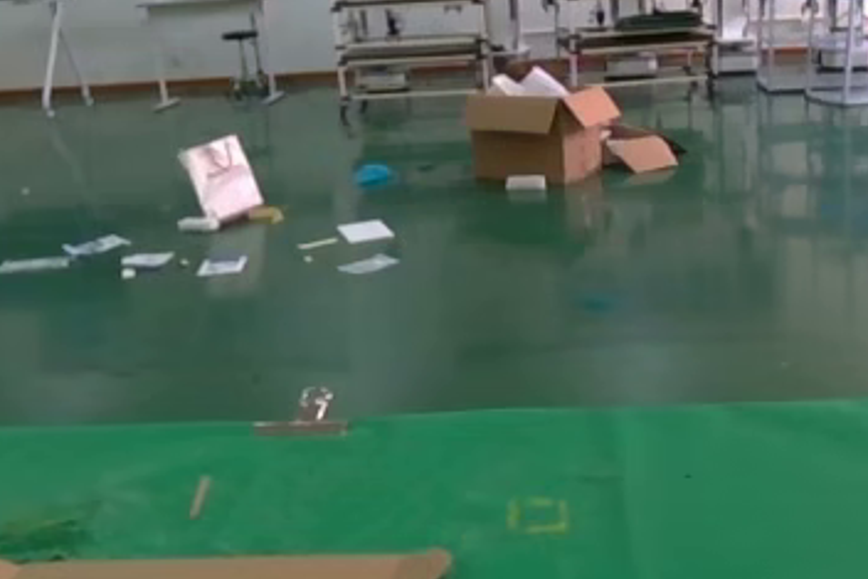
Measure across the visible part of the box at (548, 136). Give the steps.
Real size ≈ 57.7 cm
Endpoints: (472, 140), (601, 134)
Apparent size = √((601 − 472)² + (140 − 134)²) = 129 px
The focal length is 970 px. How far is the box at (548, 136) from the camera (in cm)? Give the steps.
Distance = focal length × real size / apparent size = 970 × 57.7 / 129 = 433.9 cm
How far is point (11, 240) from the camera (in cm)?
395.8
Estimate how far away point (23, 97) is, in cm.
692.6
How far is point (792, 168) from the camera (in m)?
4.87
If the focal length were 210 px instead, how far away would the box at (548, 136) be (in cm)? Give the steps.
Distance = focal length × real size / apparent size = 210 × 57.7 / 129 = 93.9 cm
